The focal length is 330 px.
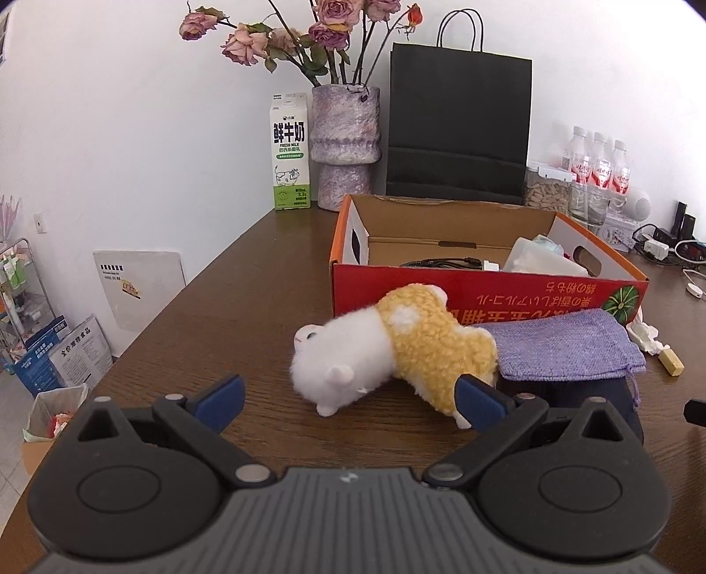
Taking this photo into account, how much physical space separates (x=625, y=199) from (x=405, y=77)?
55.0cm

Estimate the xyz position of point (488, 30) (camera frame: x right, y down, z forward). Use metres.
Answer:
(0.278, -0.533, 0.456)

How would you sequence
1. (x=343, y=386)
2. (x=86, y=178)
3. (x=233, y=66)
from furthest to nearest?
(x=86, y=178), (x=233, y=66), (x=343, y=386)

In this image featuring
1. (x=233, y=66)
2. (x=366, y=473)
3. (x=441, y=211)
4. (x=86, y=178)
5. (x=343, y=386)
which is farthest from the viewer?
(x=86, y=178)

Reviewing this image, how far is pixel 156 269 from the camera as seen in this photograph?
2.866 feet

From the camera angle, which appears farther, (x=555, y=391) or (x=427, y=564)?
(x=555, y=391)

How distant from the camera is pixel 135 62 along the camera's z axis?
0.560 meters

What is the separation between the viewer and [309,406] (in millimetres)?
218

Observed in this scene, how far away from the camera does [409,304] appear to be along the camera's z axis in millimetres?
213

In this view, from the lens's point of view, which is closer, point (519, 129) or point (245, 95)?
point (519, 129)

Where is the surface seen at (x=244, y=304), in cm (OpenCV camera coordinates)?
(-11.0, 0.9, 33.1)

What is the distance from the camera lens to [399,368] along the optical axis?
0.667ft

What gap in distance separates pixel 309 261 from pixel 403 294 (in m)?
0.220

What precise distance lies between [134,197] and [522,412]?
1004mm

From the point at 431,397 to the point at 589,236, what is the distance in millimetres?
339

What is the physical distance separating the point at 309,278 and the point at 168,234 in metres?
0.647

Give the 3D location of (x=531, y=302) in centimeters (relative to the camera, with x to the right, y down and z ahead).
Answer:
(15.4, 0.6, 25.0)

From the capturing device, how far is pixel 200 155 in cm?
68.4

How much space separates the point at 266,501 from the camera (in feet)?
0.163

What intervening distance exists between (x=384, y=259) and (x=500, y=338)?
0.724ft

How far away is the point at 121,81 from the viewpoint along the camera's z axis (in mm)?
586

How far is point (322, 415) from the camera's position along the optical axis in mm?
208
